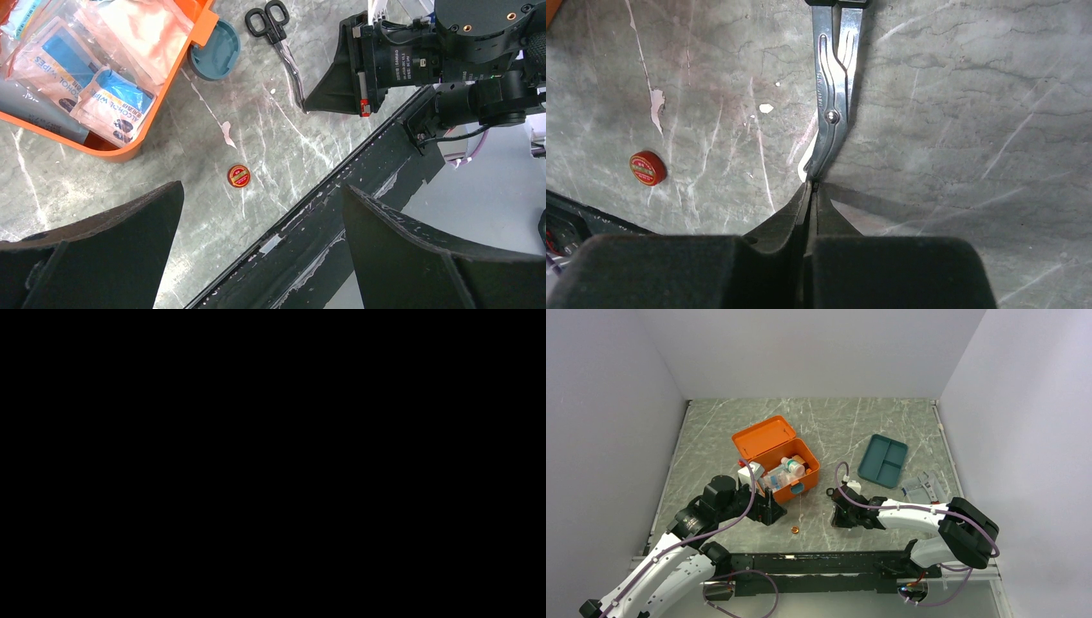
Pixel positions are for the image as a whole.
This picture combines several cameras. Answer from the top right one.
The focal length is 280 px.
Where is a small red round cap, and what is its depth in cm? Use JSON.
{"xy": [648, 168], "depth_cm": 19.5}
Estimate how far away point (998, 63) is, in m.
0.098
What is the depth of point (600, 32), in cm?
16.8
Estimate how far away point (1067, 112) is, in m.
0.096
